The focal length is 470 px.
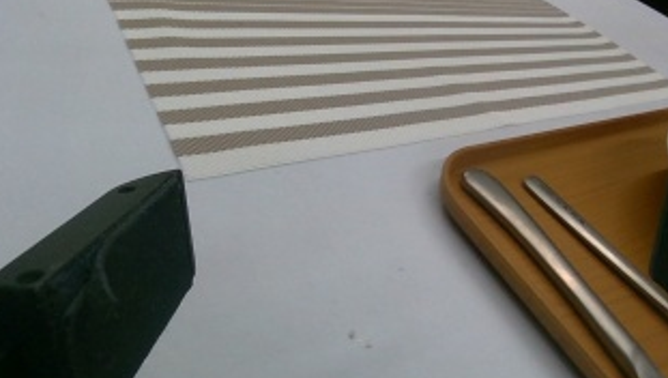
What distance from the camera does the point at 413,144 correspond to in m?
0.25

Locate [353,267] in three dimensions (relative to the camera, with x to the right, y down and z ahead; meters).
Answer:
(0.008, 0.031, 0.184)

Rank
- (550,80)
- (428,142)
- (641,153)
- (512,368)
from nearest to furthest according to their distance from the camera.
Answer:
(512,368), (428,142), (641,153), (550,80)

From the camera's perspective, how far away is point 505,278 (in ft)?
0.60

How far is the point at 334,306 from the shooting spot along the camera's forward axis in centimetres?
17.0

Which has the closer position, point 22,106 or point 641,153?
point 22,106

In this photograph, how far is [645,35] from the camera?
1.694 feet

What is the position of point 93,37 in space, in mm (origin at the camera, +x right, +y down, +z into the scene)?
(-129, -82, 260)

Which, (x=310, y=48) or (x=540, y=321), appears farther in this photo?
(x=310, y=48)

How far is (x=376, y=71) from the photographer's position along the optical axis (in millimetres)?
301

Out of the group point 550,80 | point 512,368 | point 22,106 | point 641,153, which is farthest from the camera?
point 550,80

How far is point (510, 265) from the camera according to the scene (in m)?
0.18

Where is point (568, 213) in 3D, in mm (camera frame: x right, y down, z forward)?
(117, 12, 224)

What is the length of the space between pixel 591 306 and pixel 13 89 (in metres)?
0.26

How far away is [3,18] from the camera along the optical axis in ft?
0.83

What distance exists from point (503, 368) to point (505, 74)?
247 mm

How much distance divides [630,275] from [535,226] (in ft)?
0.16

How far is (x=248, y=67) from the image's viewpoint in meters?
0.27

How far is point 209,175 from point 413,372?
0.376 ft

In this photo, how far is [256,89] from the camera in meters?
0.26

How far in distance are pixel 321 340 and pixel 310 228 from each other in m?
0.05

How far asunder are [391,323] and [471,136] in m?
0.14

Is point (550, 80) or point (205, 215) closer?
point (205, 215)
